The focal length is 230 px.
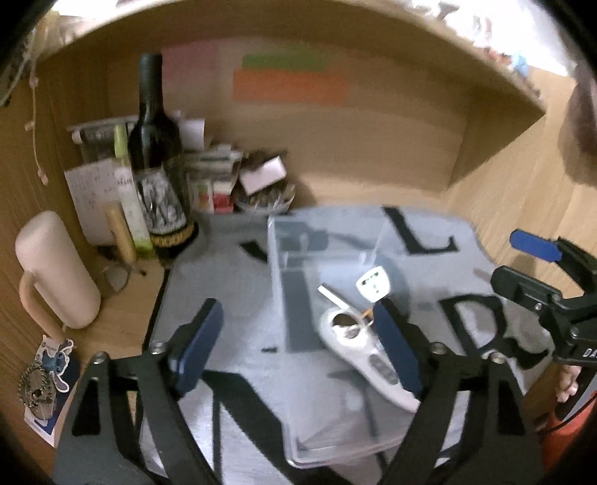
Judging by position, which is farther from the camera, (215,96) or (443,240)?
(443,240)

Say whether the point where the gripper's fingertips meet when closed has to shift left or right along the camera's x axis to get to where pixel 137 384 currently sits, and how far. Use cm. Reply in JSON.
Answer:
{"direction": "left", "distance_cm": 5.5}

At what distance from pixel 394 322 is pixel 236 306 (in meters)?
0.206

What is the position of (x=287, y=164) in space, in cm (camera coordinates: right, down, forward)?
(-2.2, -15.0, 42.6)

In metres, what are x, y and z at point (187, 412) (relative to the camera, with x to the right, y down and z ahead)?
(-0.102, 0.156, 0.150)

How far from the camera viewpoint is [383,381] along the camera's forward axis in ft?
0.548

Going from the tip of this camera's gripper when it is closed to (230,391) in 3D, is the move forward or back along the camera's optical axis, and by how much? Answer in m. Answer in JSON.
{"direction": "forward", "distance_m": 0.045}

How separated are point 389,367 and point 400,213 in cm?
35.6

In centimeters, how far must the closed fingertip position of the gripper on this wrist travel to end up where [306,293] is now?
15.4

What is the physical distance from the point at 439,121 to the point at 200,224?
0.525 metres

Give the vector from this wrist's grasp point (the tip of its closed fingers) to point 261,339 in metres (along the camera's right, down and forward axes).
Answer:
(-0.039, 0.067, 0.094)

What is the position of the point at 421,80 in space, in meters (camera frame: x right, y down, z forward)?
(0.249, -0.329, 0.332)

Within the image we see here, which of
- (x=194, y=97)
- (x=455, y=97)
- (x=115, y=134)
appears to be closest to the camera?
(x=115, y=134)

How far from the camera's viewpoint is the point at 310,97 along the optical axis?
1.150 feet

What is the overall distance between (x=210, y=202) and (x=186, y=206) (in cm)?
6.7

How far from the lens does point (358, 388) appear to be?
0.191 m

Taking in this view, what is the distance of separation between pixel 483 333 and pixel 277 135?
0.472 m

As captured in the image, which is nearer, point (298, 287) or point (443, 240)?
point (298, 287)

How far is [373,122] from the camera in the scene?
39.3 centimetres

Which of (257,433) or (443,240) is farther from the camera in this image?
(443,240)

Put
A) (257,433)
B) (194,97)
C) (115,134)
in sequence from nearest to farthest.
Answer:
(257,433) → (115,134) → (194,97)

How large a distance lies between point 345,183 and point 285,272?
0.261 metres

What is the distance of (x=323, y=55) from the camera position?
0.980ft

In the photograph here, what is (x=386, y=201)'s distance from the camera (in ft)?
1.685

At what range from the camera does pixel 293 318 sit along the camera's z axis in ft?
0.825

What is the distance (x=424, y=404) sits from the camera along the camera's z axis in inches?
1.77

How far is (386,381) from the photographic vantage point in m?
0.167
